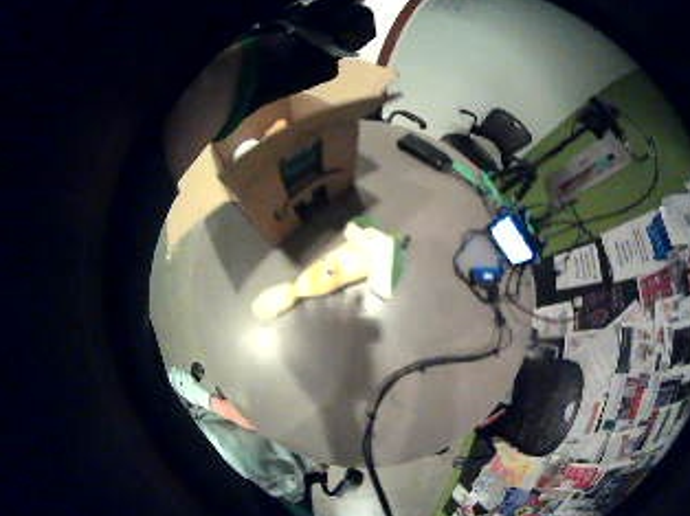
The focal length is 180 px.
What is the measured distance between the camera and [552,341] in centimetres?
37.2

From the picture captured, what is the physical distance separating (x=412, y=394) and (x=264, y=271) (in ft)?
1.172

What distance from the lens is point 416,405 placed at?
243 mm

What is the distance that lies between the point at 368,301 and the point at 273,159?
26.6 centimetres

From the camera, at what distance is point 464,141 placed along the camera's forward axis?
3.414 feet

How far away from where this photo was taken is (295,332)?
30.0 centimetres

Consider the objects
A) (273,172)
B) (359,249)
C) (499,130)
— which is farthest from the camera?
(499,130)

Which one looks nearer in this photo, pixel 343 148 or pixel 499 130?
pixel 343 148

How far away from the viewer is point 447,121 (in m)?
1.068

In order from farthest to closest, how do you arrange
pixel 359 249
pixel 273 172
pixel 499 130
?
pixel 499 130 > pixel 359 249 > pixel 273 172

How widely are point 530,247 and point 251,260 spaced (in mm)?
587

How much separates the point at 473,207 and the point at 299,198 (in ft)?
1.379

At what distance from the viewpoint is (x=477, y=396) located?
0.744 feet

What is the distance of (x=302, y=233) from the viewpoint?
36.1 cm

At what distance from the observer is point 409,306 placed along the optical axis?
307mm

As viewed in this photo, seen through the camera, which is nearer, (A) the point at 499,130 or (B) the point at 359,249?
(B) the point at 359,249

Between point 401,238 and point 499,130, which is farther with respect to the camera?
point 499,130

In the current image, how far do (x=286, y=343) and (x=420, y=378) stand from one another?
249mm

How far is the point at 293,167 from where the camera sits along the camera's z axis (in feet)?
0.785

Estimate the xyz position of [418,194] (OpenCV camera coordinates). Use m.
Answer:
(0.168, -0.156, 0.388)

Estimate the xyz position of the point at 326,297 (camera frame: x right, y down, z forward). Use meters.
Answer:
(-0.035, 0.069, 0.318)

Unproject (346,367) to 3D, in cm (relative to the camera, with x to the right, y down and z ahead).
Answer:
(-1.1, 18.6, 27.6)

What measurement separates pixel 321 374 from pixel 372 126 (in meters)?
0.671
